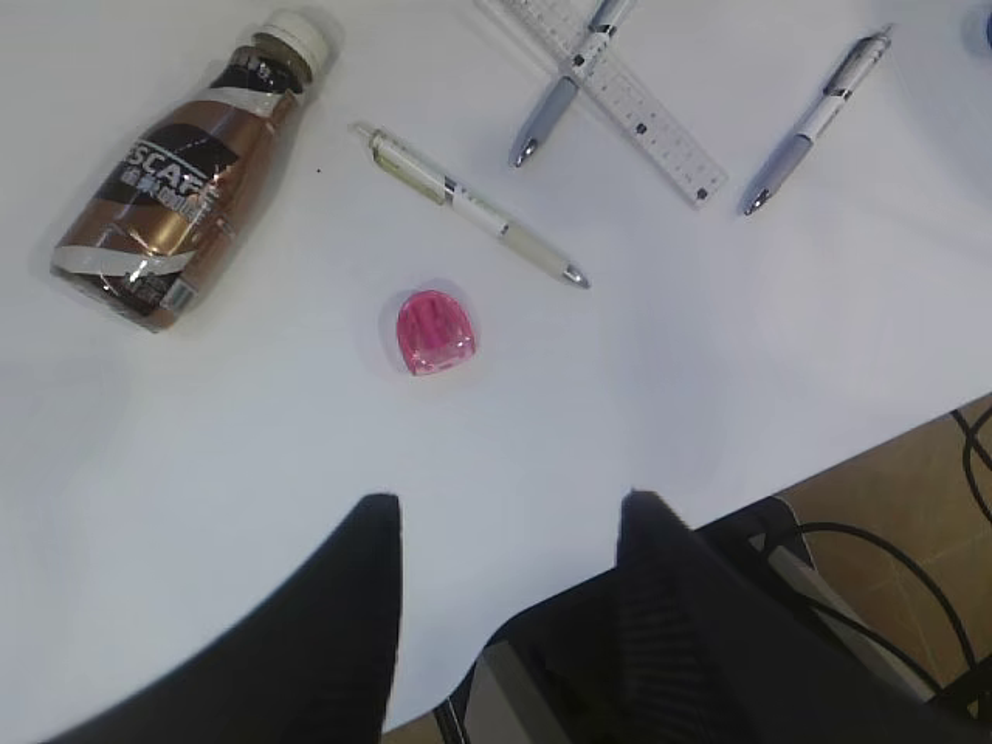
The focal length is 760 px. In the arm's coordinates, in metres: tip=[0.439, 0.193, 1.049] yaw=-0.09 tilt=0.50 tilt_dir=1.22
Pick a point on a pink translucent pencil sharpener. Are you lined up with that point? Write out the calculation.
Pink translucent pencil sharpener: at (436, 334)
Spot straight below the gripper: (427, 465)
Gap right in the image ≈ 0.002 m
Gap up in the image ≈ 0.065 m
Image right, in the arm's axes = (cos(yaw), sin(yaw)) = (cos(-0.09), sin(-0.09)) = (0.996, -0.090)
Image up, in the arm's axes = (-sin(yaw), cos(yaw)) = (0.090, 0.996)
Move = gap right * image right + gap up * image up = 0.002 * (0.996, -0.090) + 0.065 * (0.090, 0.996) = (0.008, 0.065) m
New position = tip + move = (0.439, 0.193) + (0.008, 0.065) = (0.447, 0.258) m
Length of the move = sqrt(0.008^2 + 0.065^2) = 0.065 m
Lined up (within 0.02 m)? 0.065 >= 0.02, so no
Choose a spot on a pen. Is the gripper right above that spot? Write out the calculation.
Pen: at (394, 155)
Spot straight below the gripper: (427, 465)
Gap right in the image ≈ -0.021 m
Gap up in the image ≈ 0.160 m
Image right, in the arm's axes = (cos(yaw), sin(yaw)) = (cos(-0.09), sin(-0.09)) = (0.996, -0.090)
Image up, in the arm's axes = (-sin(yaw), cos(yaw)) = (0.090, 0.996)
Move = gap right * image right + gap up * image up = -0.021 * (0.996, -0.090) + 0.160 * (0.090, 0.996) = (-0.007, 0.161) m
New position = tip + move = (0.439, 0.193) + (-0.007, 0.161) = (0.432, 0.354) m
Length of the move = sqrt((-0.007)^2 + 0.161^2) = 0.161 m
Lined up (within 0.02 m)? 0.161 >= 0.02, so no
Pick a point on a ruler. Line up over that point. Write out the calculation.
Ruler: at (707, 174)
Spot straight below the gripper: (427, 465)
Gap right in the image ≈ 0.153 m
Gap up in the image ≈ 0.162 m
Image right, in the arm's axes = (cos(yaw), sin(yaw)) = (cos(-0.09), sin(-0.09)) = (0.996, -0.090)
Image up, in the arm's axes = (-sin(yaw), cos(yaw)) = (0.090, 0.996)
Move = gap right * image right + gap up * image up = 0.153 * (0.996, -0.090) + 0.162 * (0.090, 0.996) = (0.167, 0.148) m
New position = tip + move = (0.439, 0.193) + (0.167, 0.148) = (0.606, 0.341) m
Length of the move = sqrt(0.167^2 + 0.148^2) = 0.223 m
Lined up before moving (within 0.02 m)? 0.223 >= 0.02, so no
